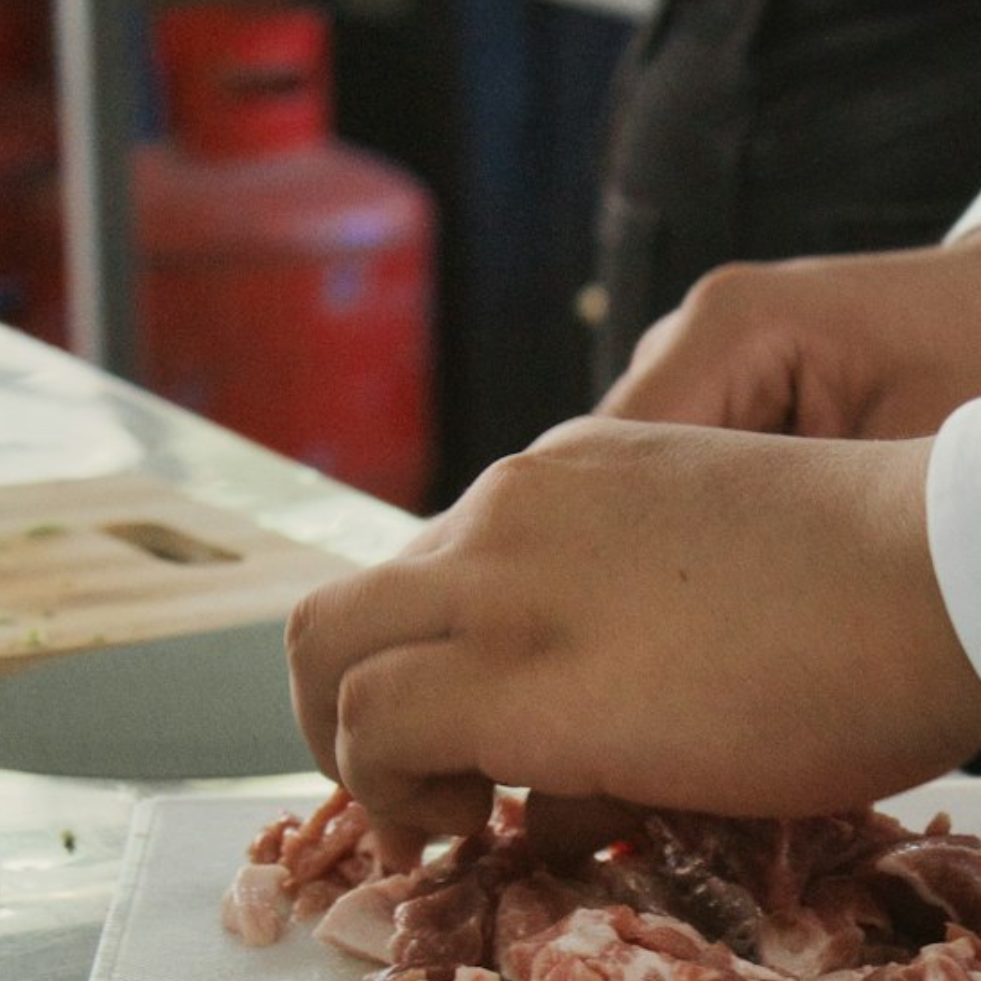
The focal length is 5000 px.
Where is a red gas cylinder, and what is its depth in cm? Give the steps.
Position in the image: (286, 257)
Endpoints: (205, 9), (361, 488)
Span in the image = sqrt((361 - 205)^2 + (488 - 9)^2) = 504 px
Real span: about 43.4 cm
Depth = focal length * real span / span in the image = 5000 * 43.4 / 504 = 430.6 cm
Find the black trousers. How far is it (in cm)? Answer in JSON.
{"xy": [813, 122], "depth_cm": 243.3}
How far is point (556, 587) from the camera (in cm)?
134.0
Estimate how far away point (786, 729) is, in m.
1.325
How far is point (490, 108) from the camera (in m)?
4.477
